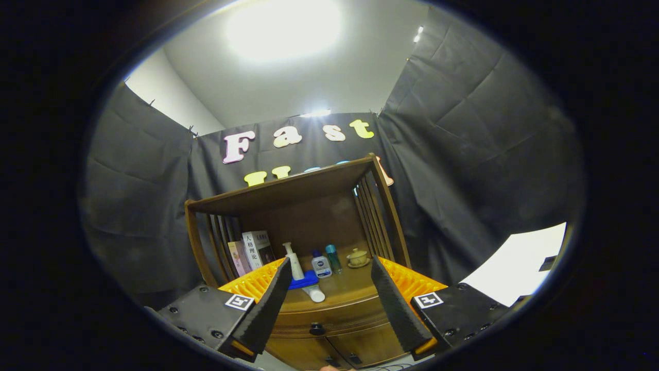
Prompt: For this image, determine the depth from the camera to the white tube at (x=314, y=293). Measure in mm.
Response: 419 mm.

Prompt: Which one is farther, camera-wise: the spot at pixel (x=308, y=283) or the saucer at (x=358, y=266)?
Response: The saucer at (x=358, y=266).

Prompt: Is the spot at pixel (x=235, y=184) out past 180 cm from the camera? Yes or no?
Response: No.

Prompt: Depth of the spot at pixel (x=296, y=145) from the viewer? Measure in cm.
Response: 110.5 cm.

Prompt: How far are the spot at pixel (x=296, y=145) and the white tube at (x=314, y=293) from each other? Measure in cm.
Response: 101.7 cm.

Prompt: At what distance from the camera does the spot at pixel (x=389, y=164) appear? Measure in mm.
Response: 1158 mm.

